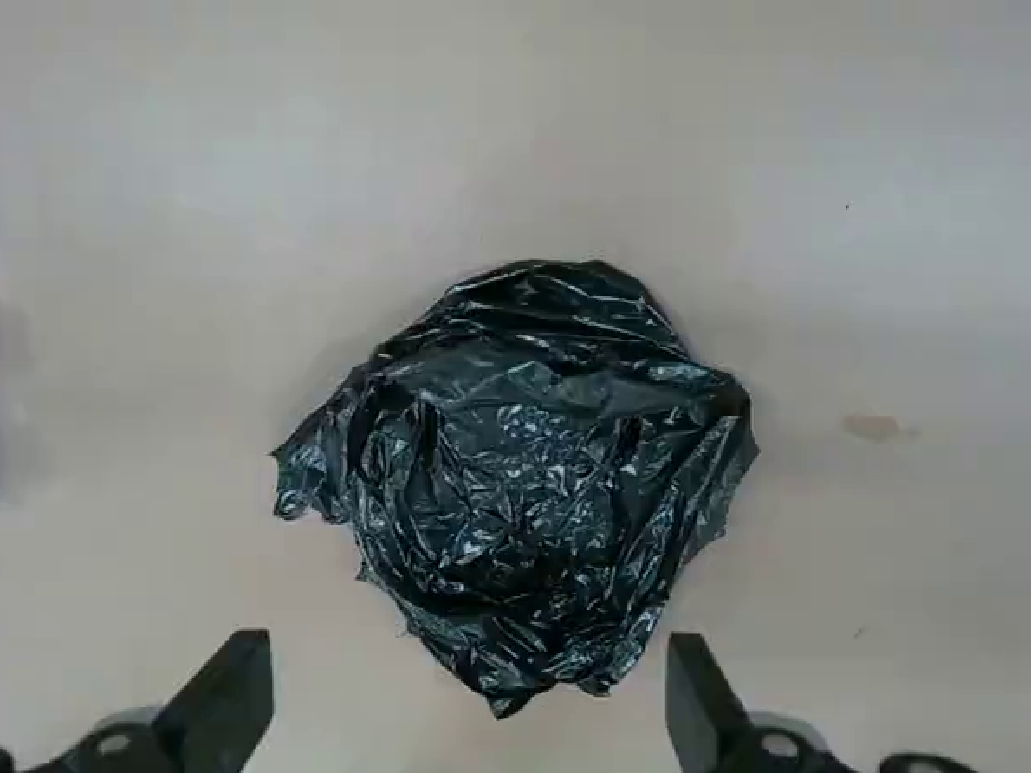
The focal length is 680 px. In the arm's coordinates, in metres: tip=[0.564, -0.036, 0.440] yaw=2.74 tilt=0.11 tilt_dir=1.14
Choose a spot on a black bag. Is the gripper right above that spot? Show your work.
Black bag: at (531, 458)
Spot straight below the gripper: (505, 394)
Gap right in the image ≈ 0.019 m
Gap up in the image ≈ -0.081 m
Image right, in the arm's axes = (cos(yaw), sin(yaw)) = (cos(2.74), sin(2.74)) = (-0.920, 0.391)
Image up, in the arm's axes = (-sin(yaw), cos(yaw)) = (-0.391, -0.920)
Move = gap right × image right + gap up × image up = 0.019 × (-0.920, 0.391) + (-0.081) × (-0.391, -0.920) = (0.014, 0.082) m
Target = tip + move = (0.564, -0.036) + (0.014, 0.082) = (0.578, 0.046) m
Distance to move = √(0.014² + 0.082²) = 0.083 m
Lined up (within 0.02 m)? 0.083 ≥ 0.02, so no
